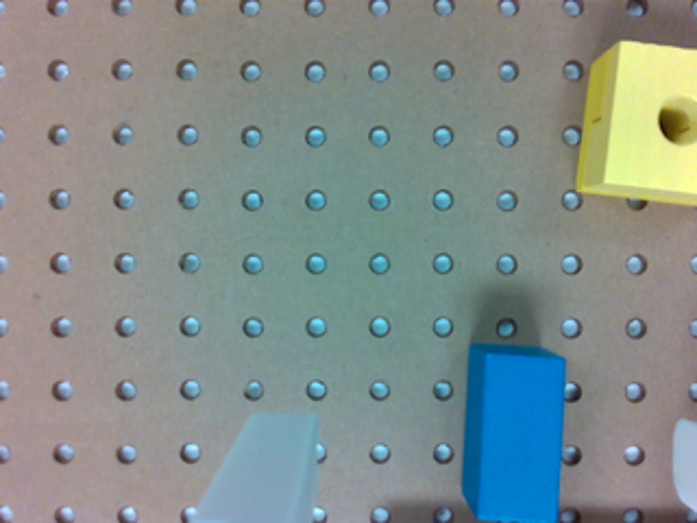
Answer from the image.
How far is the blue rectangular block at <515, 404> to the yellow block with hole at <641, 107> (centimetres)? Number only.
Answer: 11.2
